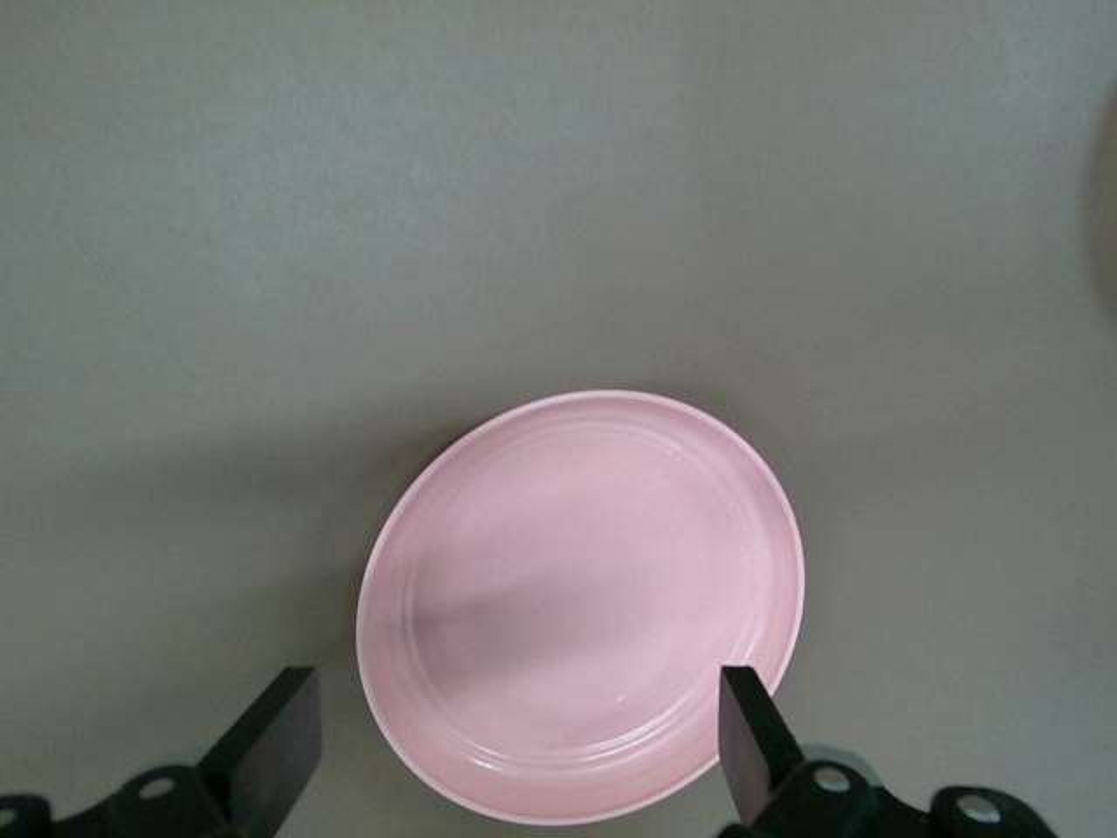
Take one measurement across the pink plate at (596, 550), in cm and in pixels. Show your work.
Actual size ≈ 19.5 cm
Opposite edges: (434, 786), (721, 425)
Size in pixels = √((721 - 434)² + (786 - 425)²) = 461 px
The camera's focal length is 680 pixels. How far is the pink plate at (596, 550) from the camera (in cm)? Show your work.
Distance from the camera = focal length · actual size / size in pixels = 680 · 19.5 / 461 = 28.8 cm
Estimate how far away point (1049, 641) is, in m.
0.390
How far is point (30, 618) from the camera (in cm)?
25.5
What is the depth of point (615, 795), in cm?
31.5
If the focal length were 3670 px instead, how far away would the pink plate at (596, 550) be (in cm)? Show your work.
Distance from the camera = focal length · actual size / size in pixels = 3670 · 19.5 / 461 = 155.2 cm
